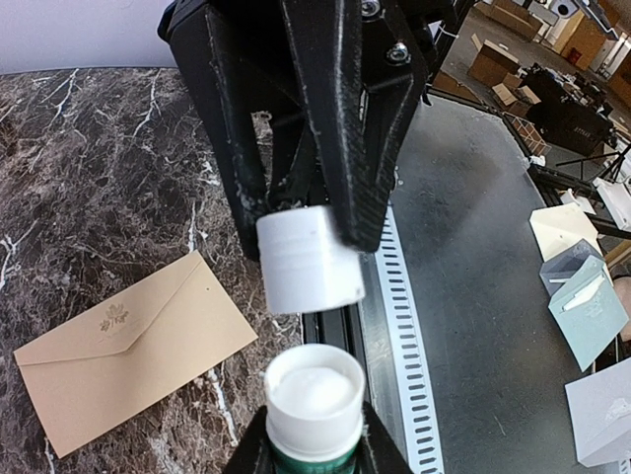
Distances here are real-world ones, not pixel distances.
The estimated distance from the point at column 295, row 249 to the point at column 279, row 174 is 41 millimeters.
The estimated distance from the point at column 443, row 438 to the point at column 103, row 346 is 331 millimeters.
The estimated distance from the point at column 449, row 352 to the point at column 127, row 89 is 596 millimeters.
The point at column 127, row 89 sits 467 millimeters from the camera.
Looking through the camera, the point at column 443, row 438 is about 275 millimeters away.
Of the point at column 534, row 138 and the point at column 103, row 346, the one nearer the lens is the point at column 103, row 346.
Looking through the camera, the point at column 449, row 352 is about 331 millimeters away.
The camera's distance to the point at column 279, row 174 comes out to 106 millimeters.
